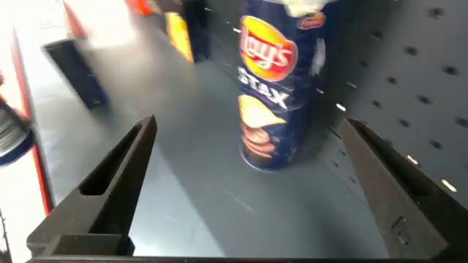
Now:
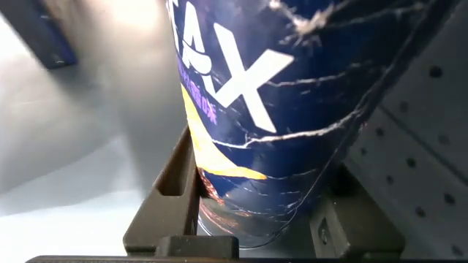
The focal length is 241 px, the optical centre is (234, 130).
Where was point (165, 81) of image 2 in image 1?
[174, 106]
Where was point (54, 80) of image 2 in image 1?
[95, 116]
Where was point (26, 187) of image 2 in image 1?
hidden
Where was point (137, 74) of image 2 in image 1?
[153, 103]
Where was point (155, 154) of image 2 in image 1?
[179, 153]
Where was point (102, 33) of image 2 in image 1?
[118, 77]
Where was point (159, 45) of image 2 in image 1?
[163, 81]
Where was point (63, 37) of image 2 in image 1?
[98, 85]
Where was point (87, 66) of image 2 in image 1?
[115, 102]
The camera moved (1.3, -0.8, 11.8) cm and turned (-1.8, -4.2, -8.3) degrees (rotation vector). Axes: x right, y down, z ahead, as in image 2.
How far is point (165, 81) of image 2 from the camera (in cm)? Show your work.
Match in image 1: (174, 106)
Lens distortion: small
With the camera's turn undone = (174, 106) rotated by (1.8, 4.2, 8.3) degrees = (197, 92)
Shift in x = 197 − 165 = 32 px
Pixels from centre = 197 − 234 = -37 px
Depth = (focal length × move right − pixels from centre × move ahead) / shift = (241 × 1.3 − (-37) × 11.8) / 32 = (313.3 − (-436.6)) / 32 = 749.9 / 32 = 23.4 cm
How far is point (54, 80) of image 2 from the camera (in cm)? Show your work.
Match in image 1: (95, 116)
Lens distortion: small
With the camera's turn undone = (95, 116) rotated by (1.8, 4.2, 8.3) degrees = (121, 91)
Shift in x = 121 − 54 = 67 px
Pixels from centre = 121 − 234 = -113 px
Depth = (focal length × move right − pixels from centre × move ahead) / shift = (241 × 1.3 − (-113) × 11.8) / 67 = (313.3 − (-1333.4)) / 67 = 1646.7 / 67 = 24.6 cm
